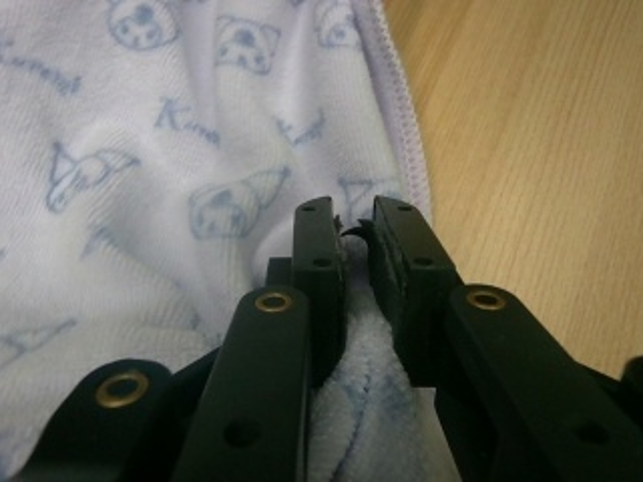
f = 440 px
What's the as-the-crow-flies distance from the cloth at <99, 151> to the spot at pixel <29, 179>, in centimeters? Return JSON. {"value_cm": 1.8}
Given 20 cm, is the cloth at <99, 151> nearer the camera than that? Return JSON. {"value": true}
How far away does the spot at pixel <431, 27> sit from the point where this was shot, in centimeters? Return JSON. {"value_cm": 15.4}
